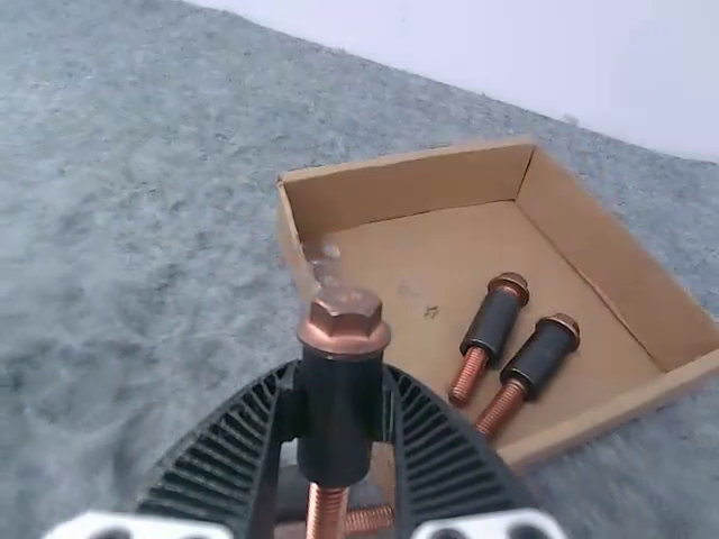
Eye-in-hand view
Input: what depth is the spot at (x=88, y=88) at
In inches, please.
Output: About 12.9 in from the camera.
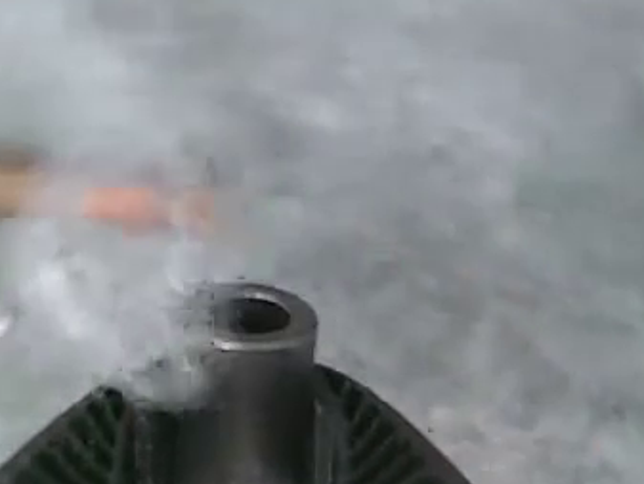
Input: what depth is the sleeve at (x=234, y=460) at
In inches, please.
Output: About 4.5 in from the camera.
